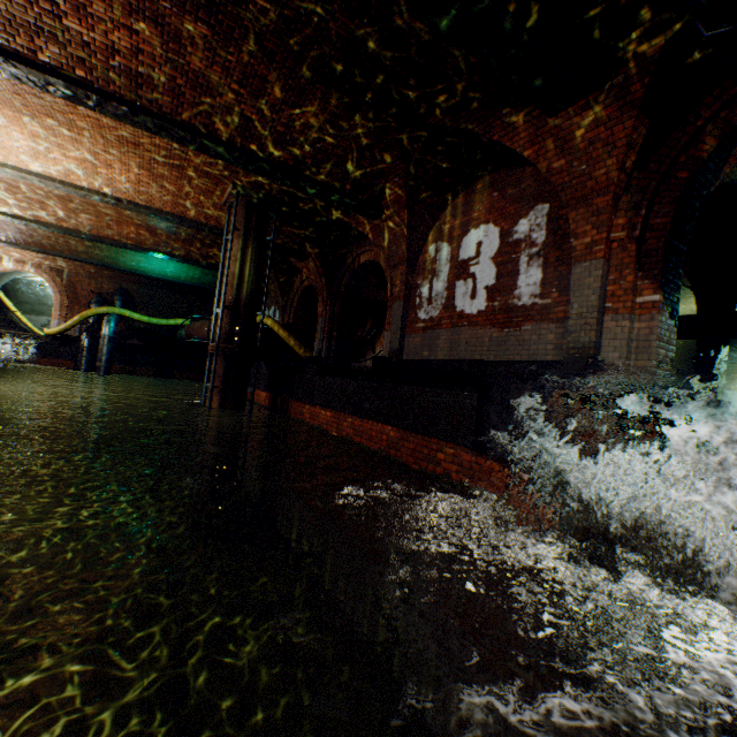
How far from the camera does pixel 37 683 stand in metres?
5.76

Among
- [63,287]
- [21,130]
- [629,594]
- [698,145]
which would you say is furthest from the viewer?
[63,287]

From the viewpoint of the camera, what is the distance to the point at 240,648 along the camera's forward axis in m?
6.57

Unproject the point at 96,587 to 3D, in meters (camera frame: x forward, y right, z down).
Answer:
(8.37, -6.18, 4.98)

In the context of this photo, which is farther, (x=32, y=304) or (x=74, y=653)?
(x=32, y=304)

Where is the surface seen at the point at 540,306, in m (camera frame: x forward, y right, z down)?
(6.59, 3.08, -1.10)

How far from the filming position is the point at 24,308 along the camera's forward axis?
28141 millimetres

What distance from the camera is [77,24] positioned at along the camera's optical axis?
5.36 m

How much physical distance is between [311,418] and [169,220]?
8014mm

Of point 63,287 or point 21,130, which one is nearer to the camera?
point 21,130

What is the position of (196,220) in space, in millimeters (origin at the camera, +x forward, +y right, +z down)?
(11648, -5442, -4678)

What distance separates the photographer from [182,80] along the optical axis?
6156mm

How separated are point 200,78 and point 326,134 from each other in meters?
2.25

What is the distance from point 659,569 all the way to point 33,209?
18.5 meters

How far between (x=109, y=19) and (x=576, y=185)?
732cm

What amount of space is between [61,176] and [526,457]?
13.0m

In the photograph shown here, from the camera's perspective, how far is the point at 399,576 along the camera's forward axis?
18.3ft

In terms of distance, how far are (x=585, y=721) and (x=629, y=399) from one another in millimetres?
3699

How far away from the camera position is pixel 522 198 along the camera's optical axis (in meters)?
7.21

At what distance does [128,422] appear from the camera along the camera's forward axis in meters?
21.5

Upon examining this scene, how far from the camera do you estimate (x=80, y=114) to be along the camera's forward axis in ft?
24.4

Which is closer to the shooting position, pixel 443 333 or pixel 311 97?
pixel 311 97

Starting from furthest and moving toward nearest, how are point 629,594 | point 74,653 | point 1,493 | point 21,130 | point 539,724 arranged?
point 1,493
point 21,130
point 74,653
point 539,724
point 629,594
